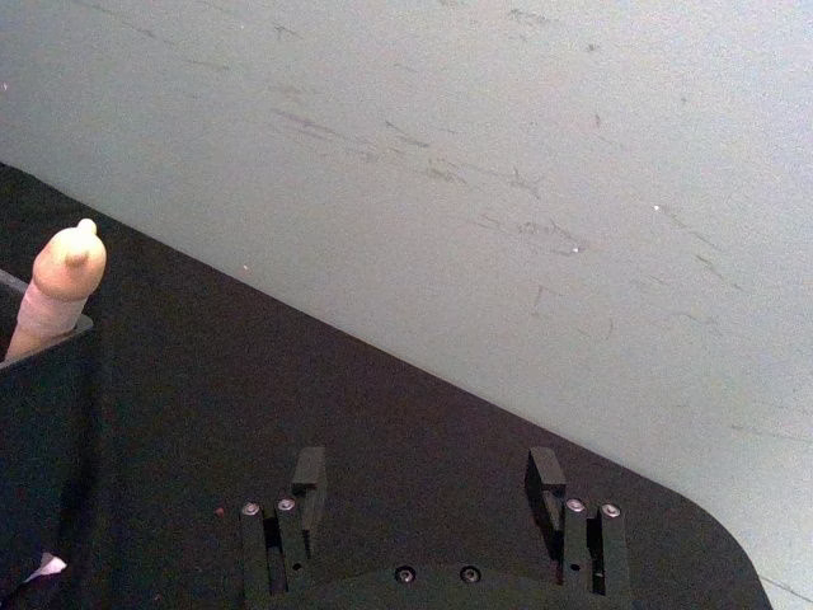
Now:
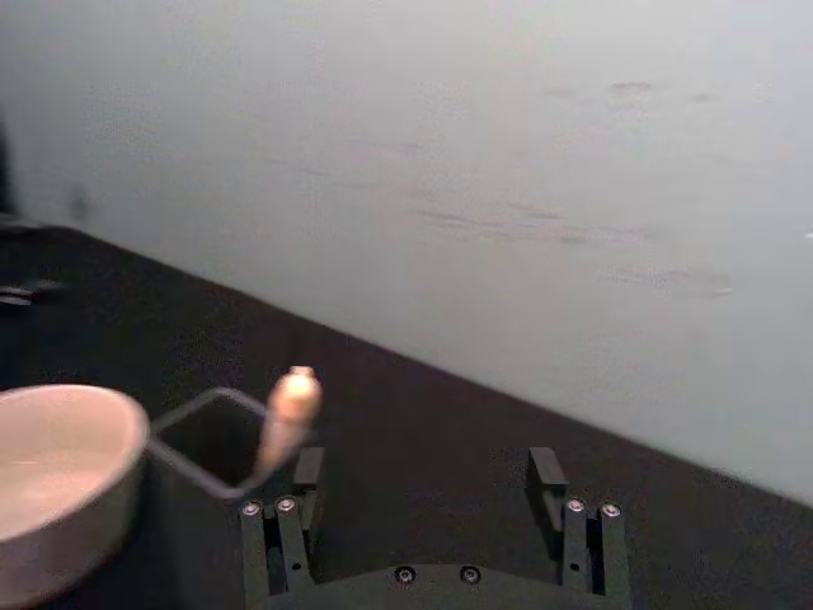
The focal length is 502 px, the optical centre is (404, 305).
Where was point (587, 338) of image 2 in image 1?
[436, 282]
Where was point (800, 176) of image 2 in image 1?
[657, 146]
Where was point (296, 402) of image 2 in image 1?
[67, 265]
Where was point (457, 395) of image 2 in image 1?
[290, 328]
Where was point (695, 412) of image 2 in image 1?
[525, 366]
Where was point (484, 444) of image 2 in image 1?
[315, 381]
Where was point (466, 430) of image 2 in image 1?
[296, 365]
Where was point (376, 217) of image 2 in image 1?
[220, 108]
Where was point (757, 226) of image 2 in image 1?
[612, 190]
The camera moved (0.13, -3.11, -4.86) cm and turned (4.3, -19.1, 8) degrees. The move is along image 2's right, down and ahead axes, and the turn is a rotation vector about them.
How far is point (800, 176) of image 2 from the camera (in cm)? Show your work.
Same point in image 1: (657, 146)
Lens distortion: small
Without the rotation = (657, 146) rotated by (-4.3, 19.1, -8) degrees = (876, 96)
Disparity in y = 96 - 176 = -80 px
Pixels from centre = 96 - 305 = -209 px
Depth = (focal length * move down - pixels from centre * move ahead) / disparity = (502 * (-3.11) - (-209) * (-4.86)) / (-80) = (-1561.22 - 1015.74) / (-80) = -2576.96 / (-80) = 32.2 cm
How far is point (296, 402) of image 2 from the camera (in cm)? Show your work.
Same point in image 1: (67, 265)
Lens distortion: small
Without the rotation = (67, 265) rotated by (-4.3, 19.1, -8) degrees = (272, 336)
Disparity in y = 336 - 402 = -66 px
Pixels from centre = 336 - 305 = 31 px
Depth = (focal length * move down - pixels from centre * move ahead) / disparity = (502 * (-3.11) - 31 * (-4.86)) / (-66) = (-1561.22 - (-150.66)) / (-66) = -1410.56 / (-66) = 21.4 cm
